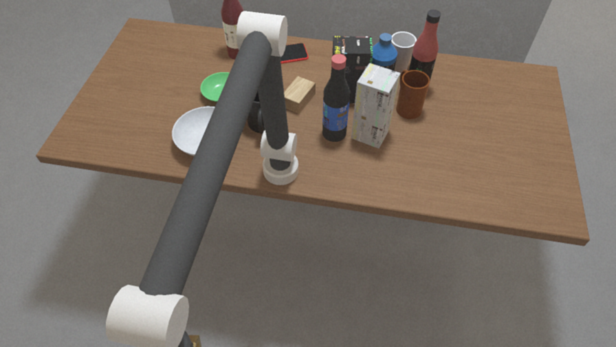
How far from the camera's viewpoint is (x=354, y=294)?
1.570 metres

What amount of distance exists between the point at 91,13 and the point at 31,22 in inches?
11.85

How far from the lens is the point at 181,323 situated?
533 mm

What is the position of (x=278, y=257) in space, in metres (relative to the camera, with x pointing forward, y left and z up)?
(1.652, 0.103, -0.289)

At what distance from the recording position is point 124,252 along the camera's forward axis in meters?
1.665

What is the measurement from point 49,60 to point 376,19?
5.259ft

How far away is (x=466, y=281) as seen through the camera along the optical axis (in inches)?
62.87

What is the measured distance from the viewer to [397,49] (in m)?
1.242

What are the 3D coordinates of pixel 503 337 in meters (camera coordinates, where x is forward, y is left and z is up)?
(1.484, -0.608, -0.509)

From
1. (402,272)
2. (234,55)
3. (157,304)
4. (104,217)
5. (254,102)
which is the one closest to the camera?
(157,304)

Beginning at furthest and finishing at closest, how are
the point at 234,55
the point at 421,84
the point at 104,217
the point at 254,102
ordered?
the point at 104,217 > the point at 234,55 > the point at 421,84 > the point at 254,102

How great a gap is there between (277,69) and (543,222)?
662 millimetres

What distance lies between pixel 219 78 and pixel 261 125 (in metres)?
0.257

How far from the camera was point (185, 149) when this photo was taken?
1128mm

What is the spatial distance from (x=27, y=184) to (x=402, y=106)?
1486mm

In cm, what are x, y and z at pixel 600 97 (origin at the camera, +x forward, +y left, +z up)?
(211.8, -129.7, 33.7)

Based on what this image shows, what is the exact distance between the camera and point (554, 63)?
225.4cm

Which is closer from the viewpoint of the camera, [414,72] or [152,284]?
[152,284]

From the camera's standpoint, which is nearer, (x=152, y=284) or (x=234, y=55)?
(x=152, y=284)

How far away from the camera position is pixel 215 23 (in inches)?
70.29

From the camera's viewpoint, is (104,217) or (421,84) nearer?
(421,84)

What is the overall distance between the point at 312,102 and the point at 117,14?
1.732 metres

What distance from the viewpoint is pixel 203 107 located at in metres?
1.177
